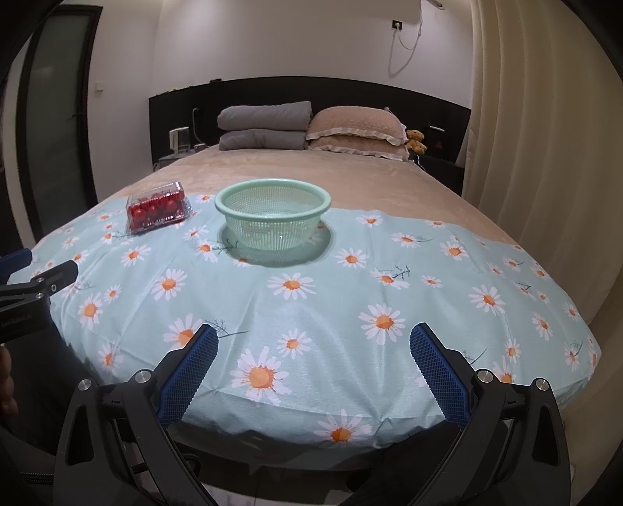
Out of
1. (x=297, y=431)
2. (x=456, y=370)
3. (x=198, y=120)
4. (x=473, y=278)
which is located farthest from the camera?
(x=198, y=120)

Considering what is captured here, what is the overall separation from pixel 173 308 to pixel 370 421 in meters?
0.273

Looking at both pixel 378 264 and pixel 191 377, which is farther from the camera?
pixel 378 264

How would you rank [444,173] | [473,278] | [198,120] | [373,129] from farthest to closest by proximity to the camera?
[198,120] > [444,173] > [373,129] > [473,278]

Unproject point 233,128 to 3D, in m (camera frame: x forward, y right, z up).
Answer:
(1.407, -0.530, 0.897)

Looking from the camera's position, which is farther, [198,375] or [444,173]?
[444,173]

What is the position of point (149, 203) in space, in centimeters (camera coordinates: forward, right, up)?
(44.2, -36.1, 12.5)

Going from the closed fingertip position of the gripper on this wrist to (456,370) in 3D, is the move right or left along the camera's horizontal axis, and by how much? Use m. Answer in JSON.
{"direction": "right", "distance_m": 0.051}

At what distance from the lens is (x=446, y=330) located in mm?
269

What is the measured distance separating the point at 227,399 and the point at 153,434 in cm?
19.4

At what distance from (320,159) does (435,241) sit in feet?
2.820

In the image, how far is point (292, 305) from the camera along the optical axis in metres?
0.299

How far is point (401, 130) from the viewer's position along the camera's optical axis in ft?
4.521

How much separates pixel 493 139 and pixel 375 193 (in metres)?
1.250

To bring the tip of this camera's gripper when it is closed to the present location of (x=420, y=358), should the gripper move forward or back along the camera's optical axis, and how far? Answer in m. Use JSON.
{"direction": "back", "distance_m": 0.035}

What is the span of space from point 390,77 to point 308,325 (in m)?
2.097

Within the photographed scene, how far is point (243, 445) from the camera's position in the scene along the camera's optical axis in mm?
201

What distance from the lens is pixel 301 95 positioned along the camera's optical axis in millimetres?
1597

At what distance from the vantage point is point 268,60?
147.8 centimetres

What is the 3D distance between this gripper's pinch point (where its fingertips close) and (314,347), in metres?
0.139

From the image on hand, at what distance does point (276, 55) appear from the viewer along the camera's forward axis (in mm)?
1453

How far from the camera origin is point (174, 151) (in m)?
1.618

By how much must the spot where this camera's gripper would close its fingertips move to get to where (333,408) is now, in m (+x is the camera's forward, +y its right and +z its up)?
(0.075, 0.022, -0.111)

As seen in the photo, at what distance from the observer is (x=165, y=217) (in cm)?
46.8

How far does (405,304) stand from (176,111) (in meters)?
2.461

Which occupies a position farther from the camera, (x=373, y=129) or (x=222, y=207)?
(x=373, y=129)

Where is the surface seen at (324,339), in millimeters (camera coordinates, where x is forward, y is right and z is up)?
(262, 16, -91)
